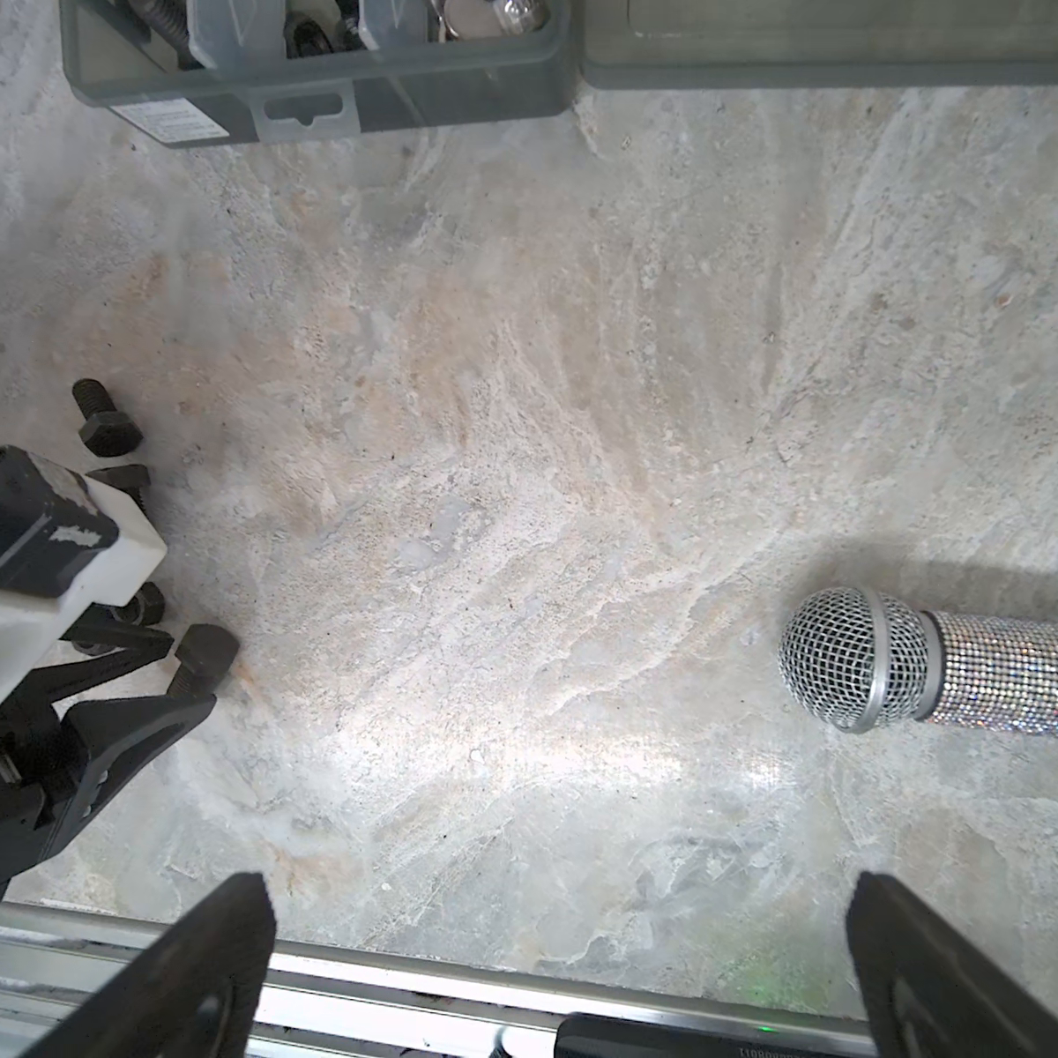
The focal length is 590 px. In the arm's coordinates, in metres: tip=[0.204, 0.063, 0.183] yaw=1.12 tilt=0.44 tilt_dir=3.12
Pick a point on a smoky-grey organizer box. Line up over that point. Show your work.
Smoky-grey organizer box: at (623, 41)
Going straight down, the gripper lands at: (627, 657)
Offset right in the image ≈ -0.001 m
Offset up in the image ≈ 0.238 m
Image right, in the arm's axes = (cos(yaw), sin(yaw)) = (cos(1.12), sin(1.12)) = (0.436, 0.900)
Image up, in the arm's axes = (-sin(yaw), cos(yaw)) = (-0.900, 0.436)
Move = offset right · image right + offset up · image up = -0.001 · (0.436, 0.900) + 0.238 · (-0.900, 0.436) = (-0.215, 0.103) m
New position = tip + move = (0.204, 0.063) + (-0.215, 0.103) = (-0.011, 0.166) m
Distance to move = √((-0.215)² + 0.103²) = 0.238 m
Lined up before moving (within 0.02 m)? 0.238 ≥ 0.02, so no
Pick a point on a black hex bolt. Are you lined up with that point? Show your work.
Black hex bolt: at (112, 435)
Going straight down, the gripper lands at: (627, 657)
Offset right in the image ≈ -0.247 m
Offset up in the image ≈ 0.098 m
Image right, in the arm's axes = (cos(yaw), sin(yaw)) = (cos(1.12), sin(1.12)) = (0.436, 0.900)
Image up, in the arm's axes = (-sin(yaw), cos(yaw)) = (-0.900, 0.436)
Move = offset right · image right + offset up · image up = -0.247 · (0.436, 0.900) + 0.098 · (-0.900, 0.436) = (-0.196, -0.180) m
New position = tip + move = (0.204, 0.063) + (-0.196, -0.180) = (0.008, -0.117) m
Distance to move = √((-0.196)² + (-0.180)²) = 0.266 m
Lined up (within 0.02 m)? 0.266 ≥ 0.02, so no
